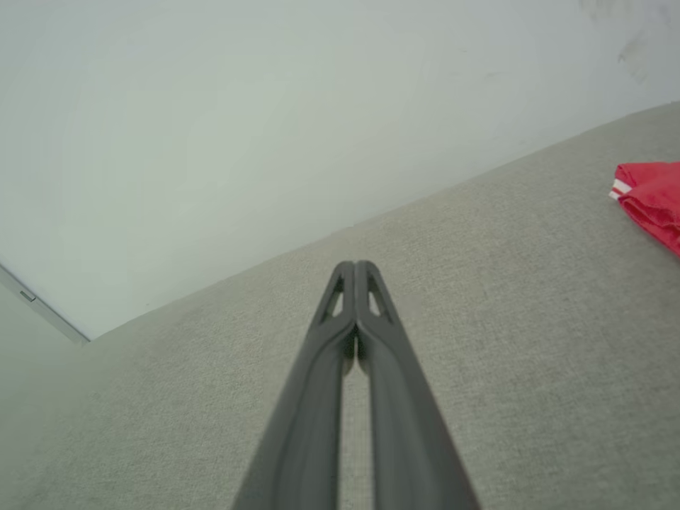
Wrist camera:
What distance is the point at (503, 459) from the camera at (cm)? 16.8 cm.
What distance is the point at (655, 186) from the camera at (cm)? 21.8 cm.
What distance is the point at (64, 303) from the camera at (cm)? 97.3 cm.
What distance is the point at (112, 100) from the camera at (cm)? 64.3 cm.
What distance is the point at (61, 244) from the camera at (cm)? 84.9 cm.
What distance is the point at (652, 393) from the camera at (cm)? 15.8 cm.
